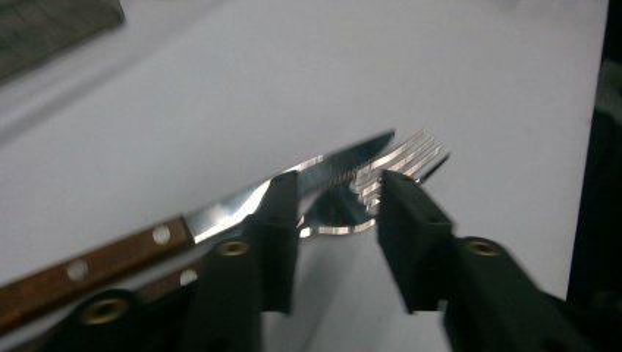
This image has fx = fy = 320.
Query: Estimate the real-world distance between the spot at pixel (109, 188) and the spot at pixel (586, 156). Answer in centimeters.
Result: 24.3 centimeters.
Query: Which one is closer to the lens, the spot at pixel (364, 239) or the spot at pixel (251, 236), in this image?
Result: The spot at pixel (251, 236).
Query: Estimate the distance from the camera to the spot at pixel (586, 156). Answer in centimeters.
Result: 17.7 centimeters.
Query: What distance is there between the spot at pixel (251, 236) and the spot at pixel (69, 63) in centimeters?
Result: 16.2 centimeters.
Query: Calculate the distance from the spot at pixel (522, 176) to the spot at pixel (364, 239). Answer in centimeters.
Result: 9.6 centimeters.
